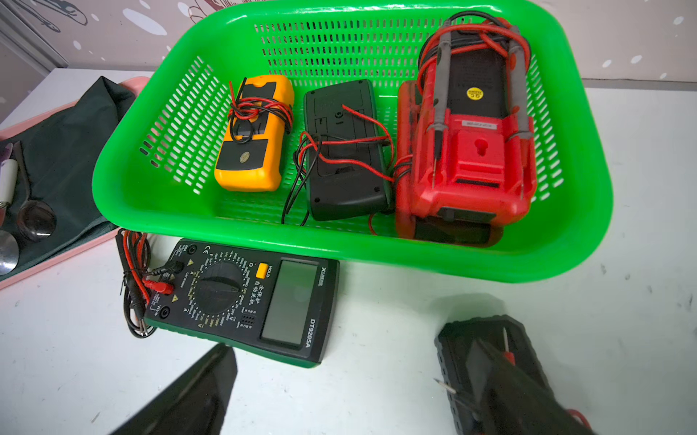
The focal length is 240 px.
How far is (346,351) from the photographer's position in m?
0.21

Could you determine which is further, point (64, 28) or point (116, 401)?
point (64, 28)

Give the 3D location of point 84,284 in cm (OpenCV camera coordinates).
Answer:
(-28.8, 7.0, 26.5)

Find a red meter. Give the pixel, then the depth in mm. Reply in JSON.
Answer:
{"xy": [468, 149], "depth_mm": 169}

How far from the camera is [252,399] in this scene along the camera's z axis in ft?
0.67

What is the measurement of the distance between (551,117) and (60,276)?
502 mm

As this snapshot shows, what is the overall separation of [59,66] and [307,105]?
603 mm

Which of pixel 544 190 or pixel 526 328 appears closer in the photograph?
pixel 544 190

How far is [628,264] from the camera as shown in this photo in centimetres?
21.7

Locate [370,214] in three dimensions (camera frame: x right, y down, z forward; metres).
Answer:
(0.021, -0.001, 0.239)

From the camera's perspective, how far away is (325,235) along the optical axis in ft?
0.51

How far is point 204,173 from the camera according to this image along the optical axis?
269 millimetres

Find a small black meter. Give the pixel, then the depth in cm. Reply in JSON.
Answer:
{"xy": [452, 339], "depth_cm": 18.3}

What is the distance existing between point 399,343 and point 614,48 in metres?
0.44

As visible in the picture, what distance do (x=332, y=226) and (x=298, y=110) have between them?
0.552 ft

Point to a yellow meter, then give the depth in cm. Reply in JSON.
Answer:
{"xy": [253, 132], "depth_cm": 26.9}

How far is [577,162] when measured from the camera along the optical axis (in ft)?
0.53

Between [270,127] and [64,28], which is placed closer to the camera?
[270,127]

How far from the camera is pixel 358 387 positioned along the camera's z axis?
20.0 cm

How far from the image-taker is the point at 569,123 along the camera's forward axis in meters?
0.17
